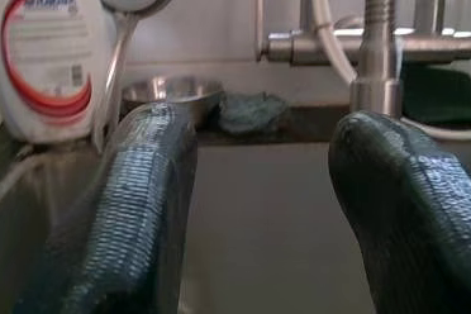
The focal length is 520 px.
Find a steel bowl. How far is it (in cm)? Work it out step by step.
Pixel: (198, 95)
Edges: (129, 85), (215, 106)
Size in the image = √((215 - 129)² + (106 - 85)²) = 89 px
True size ≈ 7.5 cm
Depth = focal length · true size / size in the image = 520 · 7.5 / 89 = 43.8 cm
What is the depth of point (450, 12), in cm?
42.1
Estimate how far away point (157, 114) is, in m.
0.094
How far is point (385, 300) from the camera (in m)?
0.079
